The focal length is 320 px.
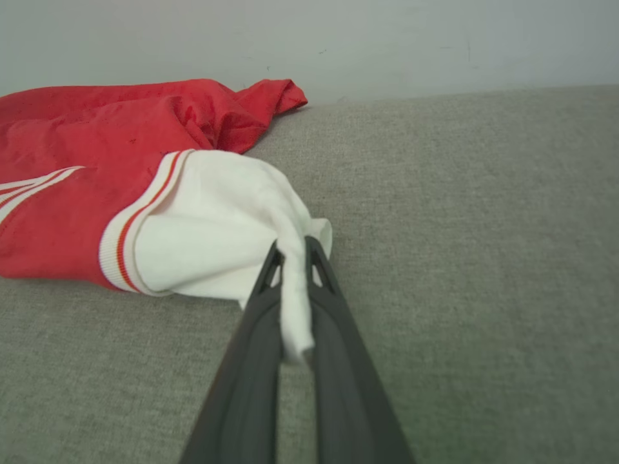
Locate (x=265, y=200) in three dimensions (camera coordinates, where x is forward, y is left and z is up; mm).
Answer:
(117, 16, 12)

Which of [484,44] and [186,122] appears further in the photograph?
[484,44]

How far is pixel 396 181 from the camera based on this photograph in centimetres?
18.5

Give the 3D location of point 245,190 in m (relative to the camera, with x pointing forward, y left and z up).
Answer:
(0.125, 0.026, 0.017)

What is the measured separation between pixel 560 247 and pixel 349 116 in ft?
0.524

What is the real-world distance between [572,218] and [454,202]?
2.20 inches

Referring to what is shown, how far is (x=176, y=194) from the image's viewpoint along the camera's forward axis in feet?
0.447

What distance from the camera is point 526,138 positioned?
20.2 cm

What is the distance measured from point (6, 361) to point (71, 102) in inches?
8.76

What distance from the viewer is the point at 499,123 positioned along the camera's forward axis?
0.707 feet

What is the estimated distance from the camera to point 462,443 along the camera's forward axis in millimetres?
107

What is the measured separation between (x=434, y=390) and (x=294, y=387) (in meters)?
0.052

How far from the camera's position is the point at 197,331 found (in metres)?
0.138

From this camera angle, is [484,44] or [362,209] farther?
[484,44]

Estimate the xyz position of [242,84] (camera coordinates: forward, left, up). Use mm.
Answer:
(400, 87, 192)

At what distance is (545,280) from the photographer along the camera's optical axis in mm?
140

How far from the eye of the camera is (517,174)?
0.595 feet

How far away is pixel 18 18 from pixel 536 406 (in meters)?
0.583

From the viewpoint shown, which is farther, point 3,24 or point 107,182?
point 3,24

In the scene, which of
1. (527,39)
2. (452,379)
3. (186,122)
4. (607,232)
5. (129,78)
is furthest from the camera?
(129,78)

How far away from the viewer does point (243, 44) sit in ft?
1.185

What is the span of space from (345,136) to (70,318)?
197 millimetres

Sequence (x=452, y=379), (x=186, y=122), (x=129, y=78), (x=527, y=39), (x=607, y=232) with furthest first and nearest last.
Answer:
(x=129, y=78), (x=527, y=39), (x=186, y=122), (x=607, y=232), (x=452, y=379)
